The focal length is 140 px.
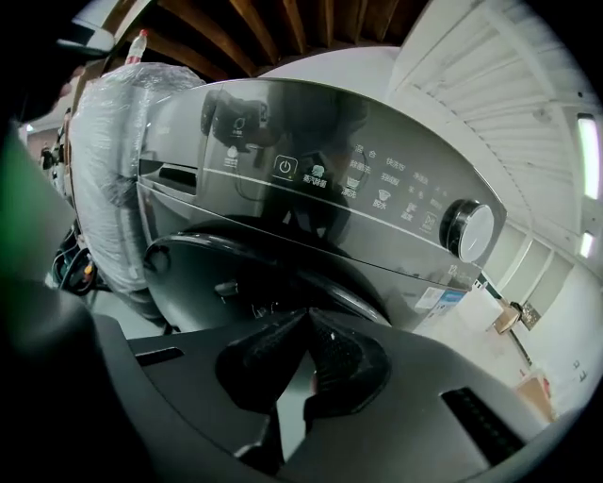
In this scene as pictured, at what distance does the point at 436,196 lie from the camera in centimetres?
9.6
